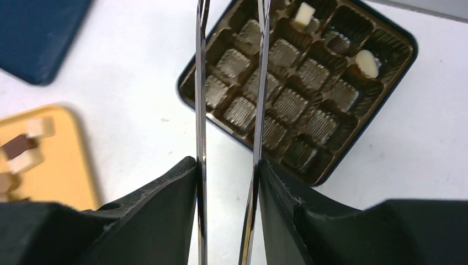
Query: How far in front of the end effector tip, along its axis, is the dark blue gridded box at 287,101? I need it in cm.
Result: That'd be 13.2 cm.
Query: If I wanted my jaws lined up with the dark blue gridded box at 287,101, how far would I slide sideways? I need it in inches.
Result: Looks like 2.8 in to the right.
